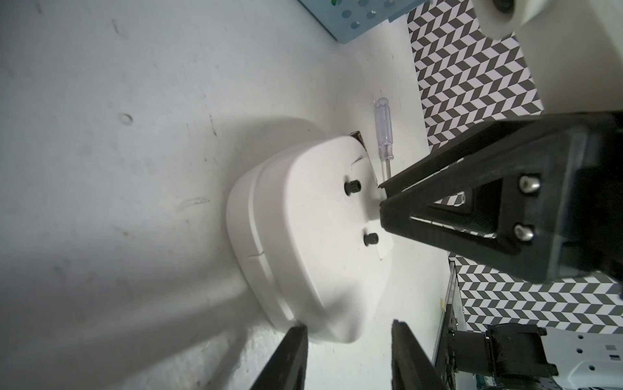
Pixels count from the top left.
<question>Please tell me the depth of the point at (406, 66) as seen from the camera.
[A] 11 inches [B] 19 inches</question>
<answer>[B] 19 inches</answer>
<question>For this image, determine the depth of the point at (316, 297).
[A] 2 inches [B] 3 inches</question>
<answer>[B] 3 inches</answer>
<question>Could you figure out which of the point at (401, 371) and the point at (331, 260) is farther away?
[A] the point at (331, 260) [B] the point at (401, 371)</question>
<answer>[A] the point at (331, 260)</answer>
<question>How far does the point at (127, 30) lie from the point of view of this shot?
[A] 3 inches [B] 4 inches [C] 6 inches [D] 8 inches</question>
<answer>[A] 3 inches</answer>
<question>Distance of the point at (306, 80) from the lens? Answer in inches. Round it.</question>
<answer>6 inches</answer>
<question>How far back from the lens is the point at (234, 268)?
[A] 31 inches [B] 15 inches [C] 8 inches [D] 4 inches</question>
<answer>[D] 4 inches</answer>
